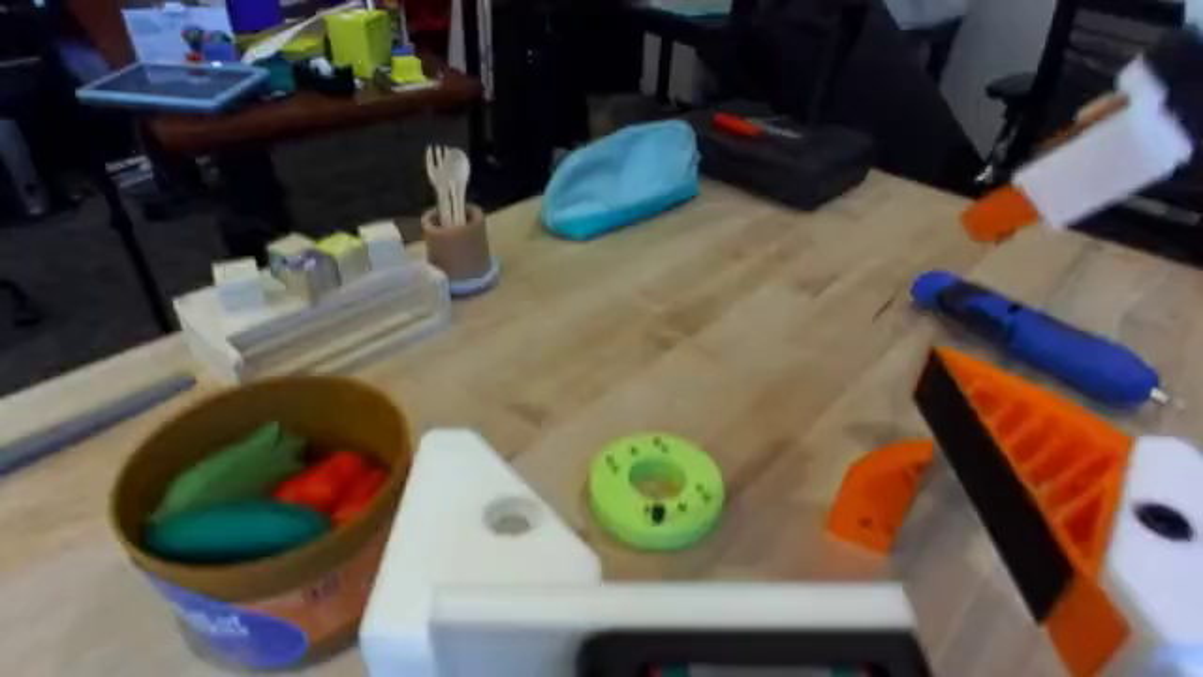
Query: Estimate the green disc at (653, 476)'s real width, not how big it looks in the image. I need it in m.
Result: 0.088 m
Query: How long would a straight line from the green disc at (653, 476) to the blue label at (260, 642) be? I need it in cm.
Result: 24.9 cm
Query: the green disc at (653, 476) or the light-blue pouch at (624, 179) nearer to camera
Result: The green disc
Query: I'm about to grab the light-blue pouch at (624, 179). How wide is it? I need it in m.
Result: 0.097 m
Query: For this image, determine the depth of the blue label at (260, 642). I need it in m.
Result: 0.327 m
